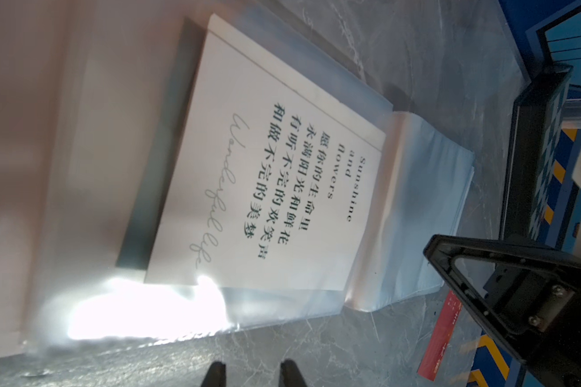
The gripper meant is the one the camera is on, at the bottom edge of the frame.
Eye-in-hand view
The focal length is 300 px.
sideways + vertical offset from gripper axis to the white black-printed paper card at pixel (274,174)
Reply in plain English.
9 mm right and 36 mm up to line up with the white black-printed paper card at pixel (274,174).
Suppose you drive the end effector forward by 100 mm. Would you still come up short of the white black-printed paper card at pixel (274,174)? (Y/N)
N.
